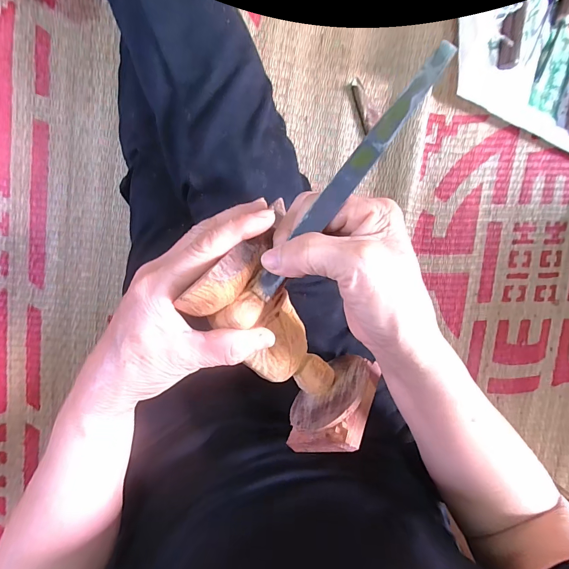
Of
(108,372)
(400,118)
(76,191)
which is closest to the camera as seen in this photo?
(400,118)

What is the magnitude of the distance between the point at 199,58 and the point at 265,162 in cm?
10.4

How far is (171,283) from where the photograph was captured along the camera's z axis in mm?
200

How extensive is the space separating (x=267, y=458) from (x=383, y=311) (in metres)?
0.190

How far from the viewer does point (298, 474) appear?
0.283 metres

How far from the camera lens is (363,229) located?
0.191 metres

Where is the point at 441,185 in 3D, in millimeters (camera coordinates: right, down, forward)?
(213, -134, 462)

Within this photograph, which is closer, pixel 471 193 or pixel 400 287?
pixel 400 287

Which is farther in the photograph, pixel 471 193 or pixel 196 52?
pixel 471 193

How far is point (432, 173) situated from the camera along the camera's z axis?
1.506ft

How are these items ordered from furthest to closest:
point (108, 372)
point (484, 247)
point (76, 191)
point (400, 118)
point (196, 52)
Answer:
point (484, 247) → point (76, 191) → point (196, 52) → point (108, 372) → point (400, 118)

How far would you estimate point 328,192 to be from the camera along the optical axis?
194 mm

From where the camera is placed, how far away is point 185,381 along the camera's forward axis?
1.168 feet

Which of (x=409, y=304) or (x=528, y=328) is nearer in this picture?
(x=409, y=304)

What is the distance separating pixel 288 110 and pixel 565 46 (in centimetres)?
36.2

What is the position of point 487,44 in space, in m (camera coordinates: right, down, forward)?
(0.253, -0.299, 0.427)

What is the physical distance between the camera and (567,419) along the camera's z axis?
52.2 cm

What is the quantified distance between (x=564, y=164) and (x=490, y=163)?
10.6 cm

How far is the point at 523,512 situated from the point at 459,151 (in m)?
0.407

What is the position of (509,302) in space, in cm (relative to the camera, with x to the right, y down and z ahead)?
(32.4, 2.6, 49.1)

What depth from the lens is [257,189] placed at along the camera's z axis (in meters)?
0.276

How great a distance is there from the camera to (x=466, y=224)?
18.47 inches

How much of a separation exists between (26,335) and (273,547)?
411 millimetres
